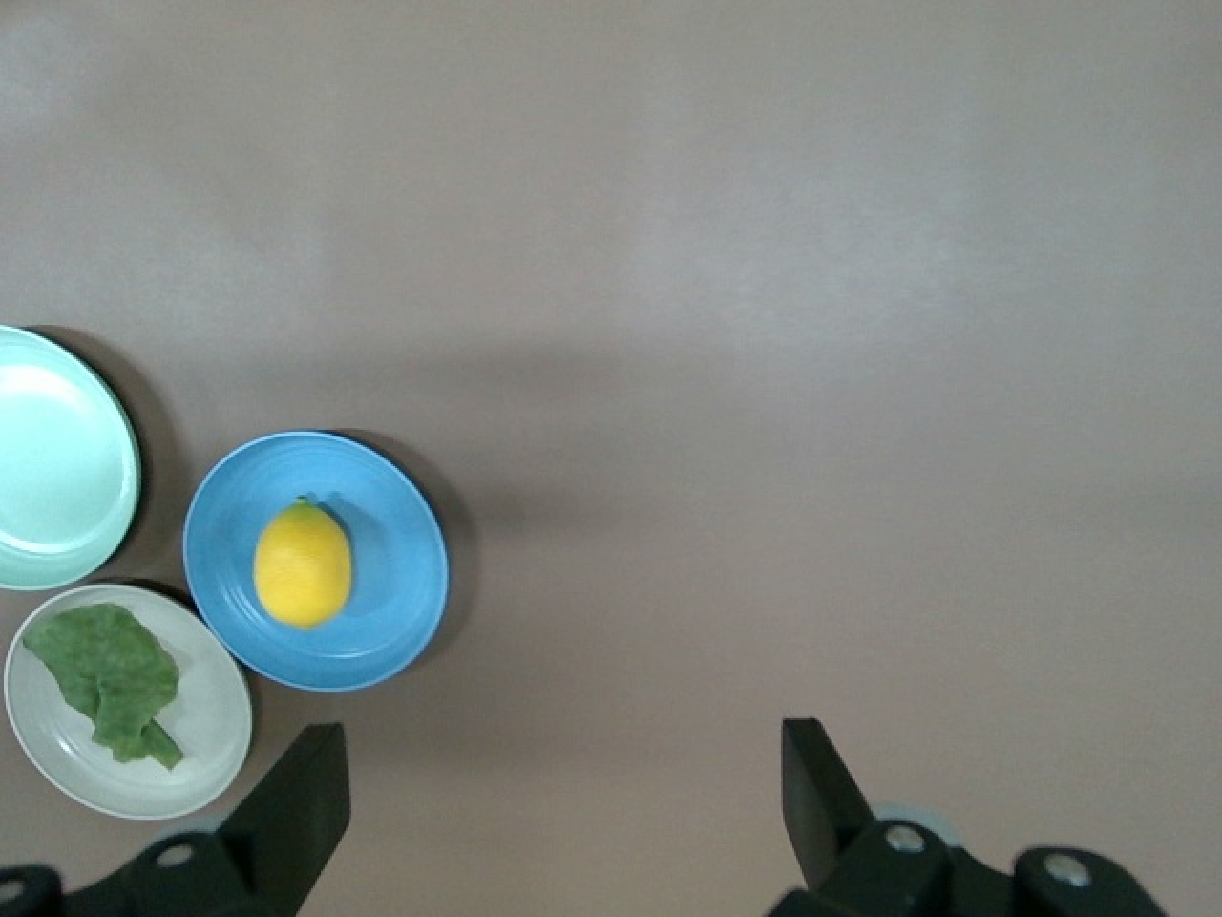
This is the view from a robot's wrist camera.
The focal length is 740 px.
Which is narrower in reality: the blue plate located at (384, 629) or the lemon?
the lemon

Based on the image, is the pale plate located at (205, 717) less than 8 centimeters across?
nope

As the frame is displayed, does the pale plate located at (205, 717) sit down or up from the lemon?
down

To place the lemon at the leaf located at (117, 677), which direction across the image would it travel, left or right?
left

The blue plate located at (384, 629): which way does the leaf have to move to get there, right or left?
right

